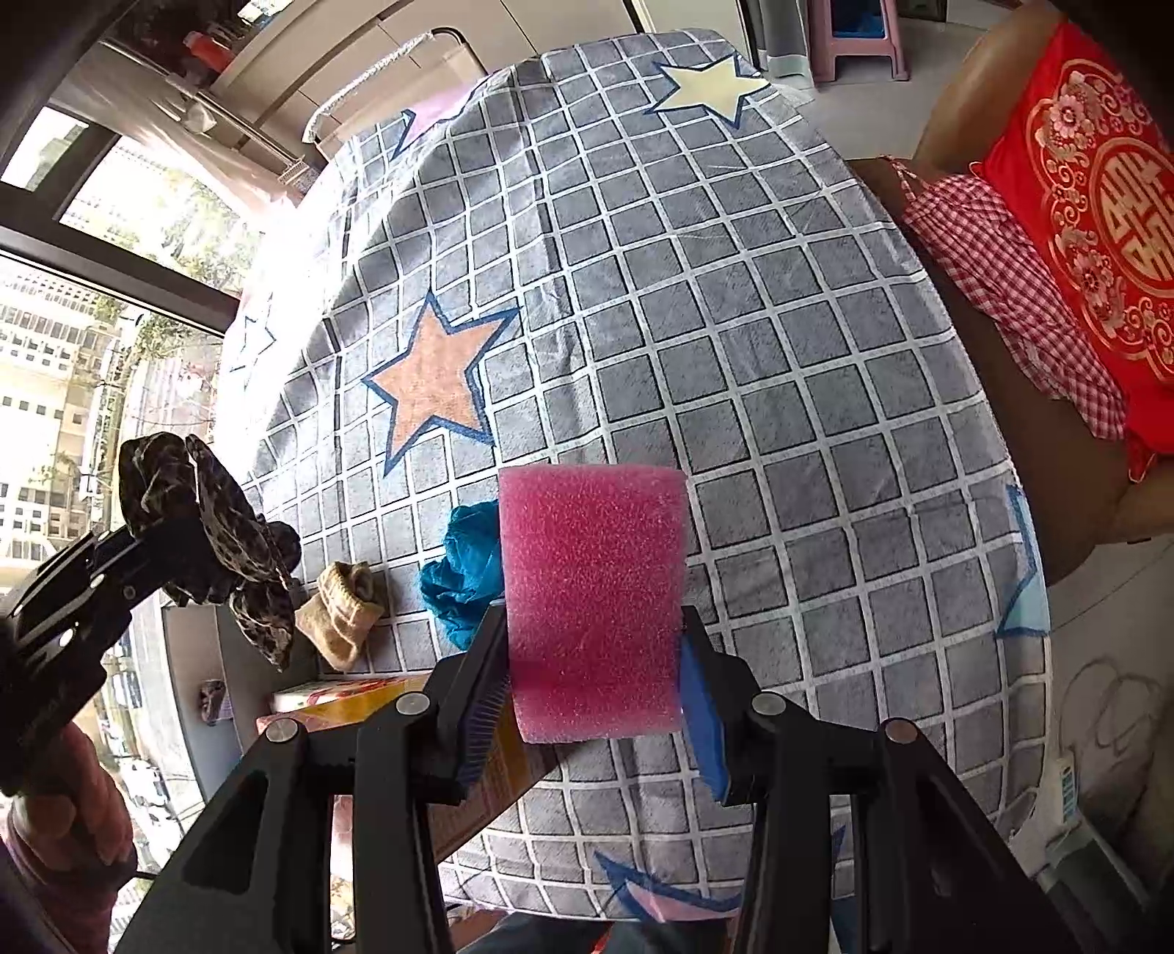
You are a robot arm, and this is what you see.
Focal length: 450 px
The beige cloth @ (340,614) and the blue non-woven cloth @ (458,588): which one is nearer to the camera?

The blue non-woven cloth

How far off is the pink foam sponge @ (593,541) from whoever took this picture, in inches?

3.9 inches

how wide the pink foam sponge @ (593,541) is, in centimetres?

4.1 centimetres

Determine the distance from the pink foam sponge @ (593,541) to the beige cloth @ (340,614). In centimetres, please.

26.4 centimetres

